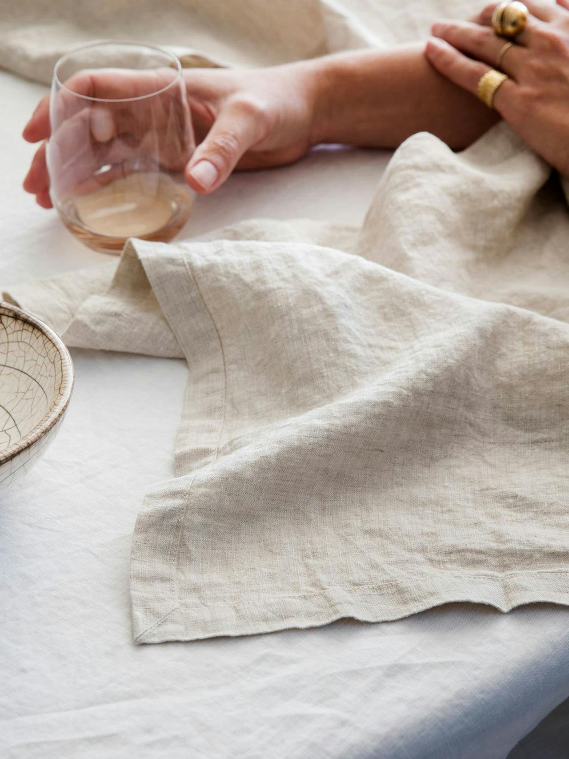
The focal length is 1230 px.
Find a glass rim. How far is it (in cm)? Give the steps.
Location: (117, 42)
Endpoints: (53, 71), (181, 68)
Size in the image = √((181 − 53)² + (71 − 68)²) = 128 px
True size ≈ 6.8 cm
Depth = focal length × true size / size in the image = 1230 × 6.8 / 128 = 65.3 cm
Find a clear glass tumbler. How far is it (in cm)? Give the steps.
Location: (119, 143)
Endpoints: (114, 42), (119, 251)
Size in the image = √((119 − 114)² + (251 − 42)²) = 209 px
True size ≈ 10.9 cm
Depth = focal length × true size / size in the image = 1230 × 10.9 / 209 = 64.1 cm
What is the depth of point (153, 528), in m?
0.51
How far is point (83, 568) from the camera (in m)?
0.51
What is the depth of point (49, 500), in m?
0.53
